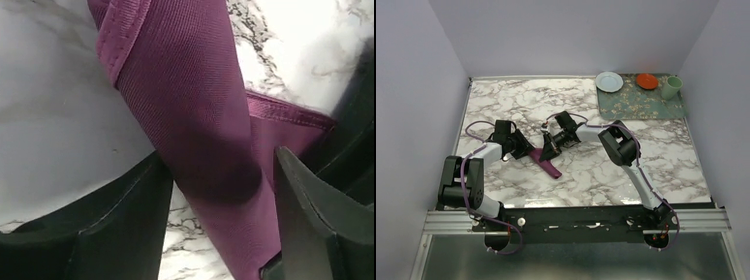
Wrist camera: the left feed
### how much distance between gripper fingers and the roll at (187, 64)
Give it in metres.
The roll at (187, 64) sits 0.054 m from the gripper's fingertips.

